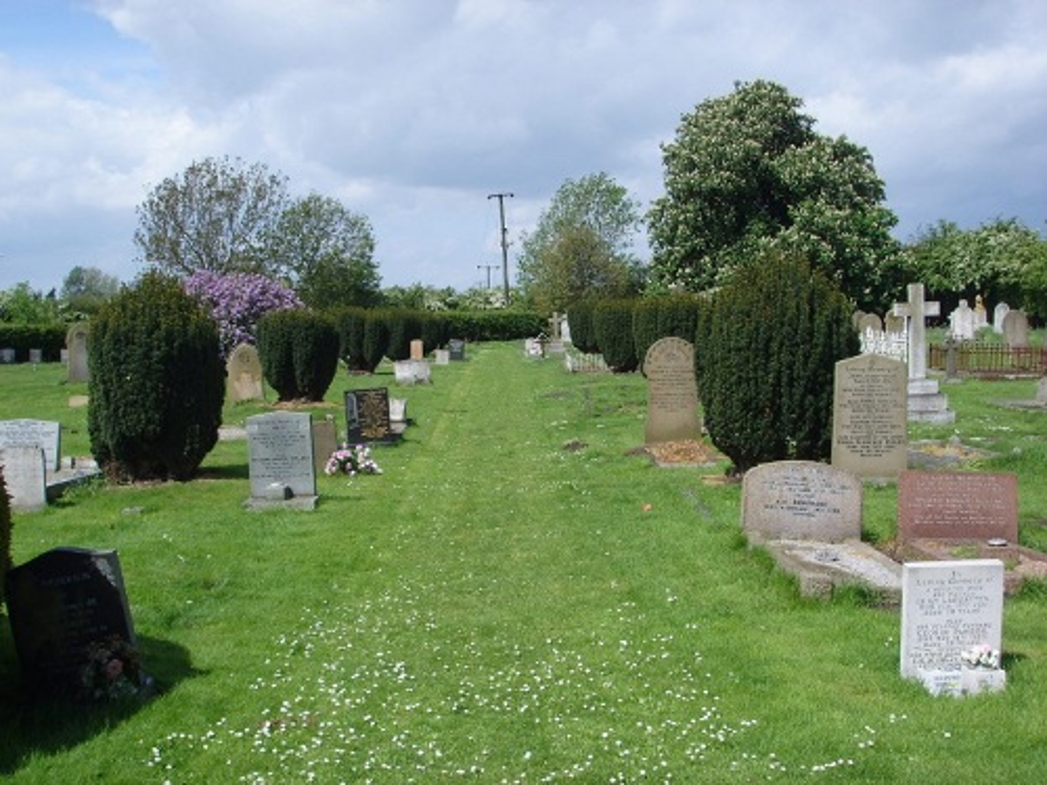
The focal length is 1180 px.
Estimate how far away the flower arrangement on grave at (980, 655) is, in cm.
708.6
